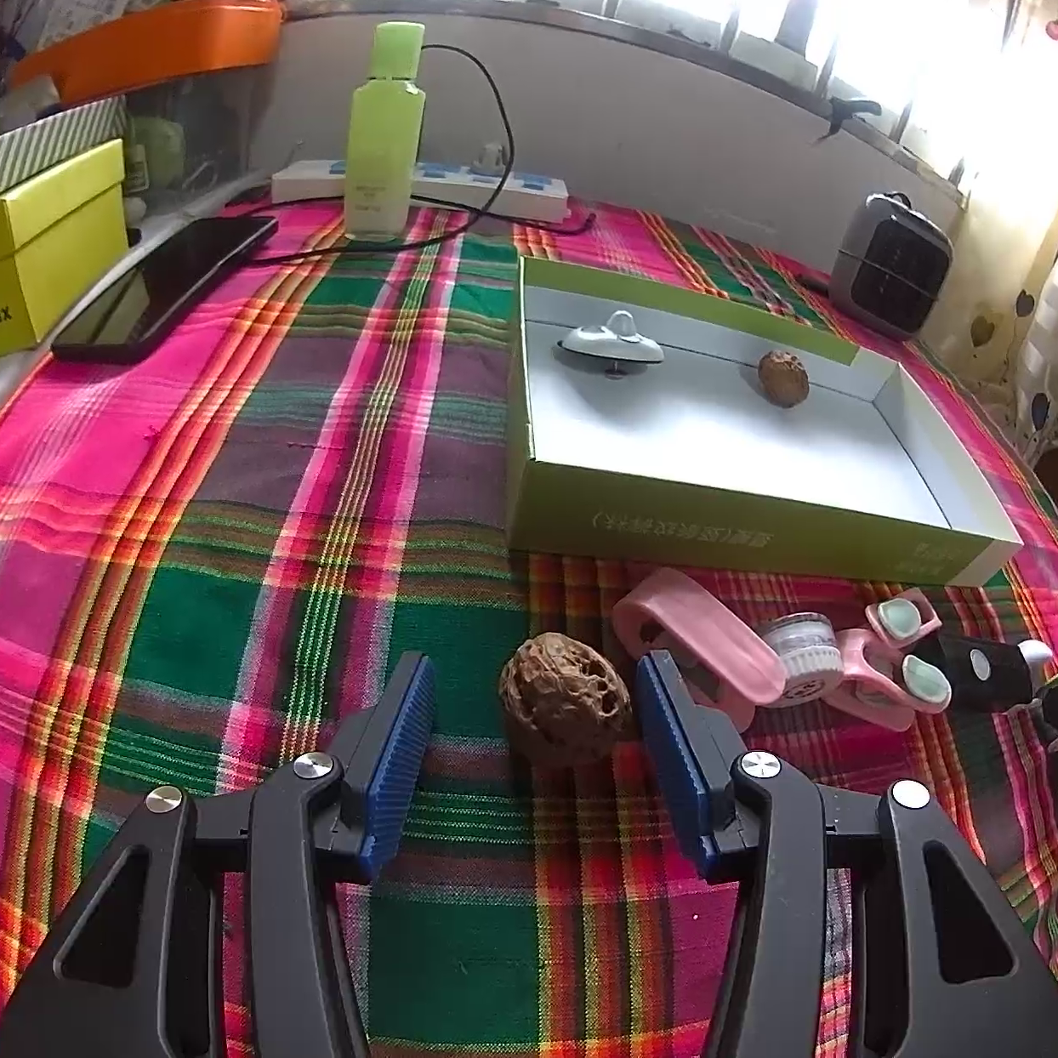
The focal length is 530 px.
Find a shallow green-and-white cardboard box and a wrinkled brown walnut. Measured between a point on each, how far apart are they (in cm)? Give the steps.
Shallow green-and-white cardboard box: at (748, 540), depth ≈ 15.3 cm
Wrinkled brown walnut: at (565, 702), depth ≈ 10.4 cm
Offset in the image plane ≈ 6.8 cm
Depth offset = 15.3 - 10.4 = 4.9 cm
Distance = sqrt(offset in the image plane^2 + depth offset^2) = sqrt(6.8^2 + 4.9^2) = 8.4 cm
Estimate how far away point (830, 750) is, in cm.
13.1
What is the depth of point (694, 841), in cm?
7.0
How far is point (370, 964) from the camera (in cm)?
7.9
